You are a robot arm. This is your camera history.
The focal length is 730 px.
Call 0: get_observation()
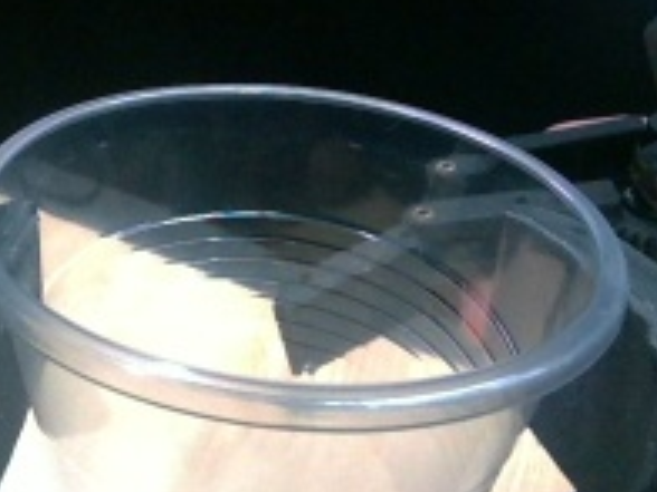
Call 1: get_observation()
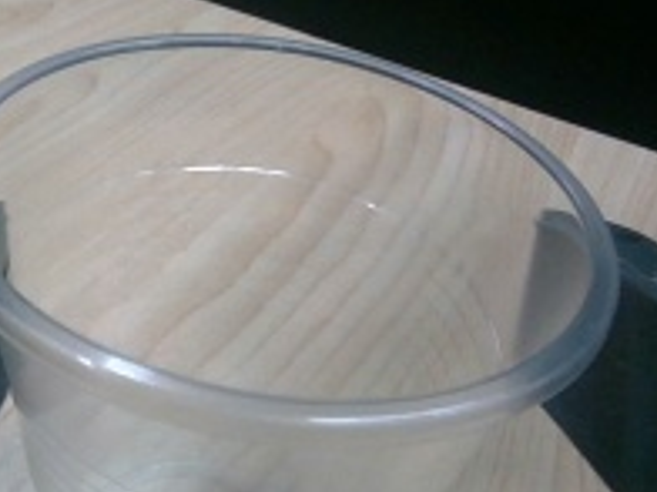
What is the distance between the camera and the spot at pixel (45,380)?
approximately 6.9 cm
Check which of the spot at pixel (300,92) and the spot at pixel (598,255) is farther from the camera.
the spot at pixel (300,92)
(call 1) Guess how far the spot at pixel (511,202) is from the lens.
approximately 11.4 cm
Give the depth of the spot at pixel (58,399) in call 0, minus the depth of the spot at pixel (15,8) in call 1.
-24.9 cm
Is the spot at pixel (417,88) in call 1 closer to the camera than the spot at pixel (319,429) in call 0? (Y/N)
N
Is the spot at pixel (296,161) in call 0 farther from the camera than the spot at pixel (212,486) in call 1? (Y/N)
Y
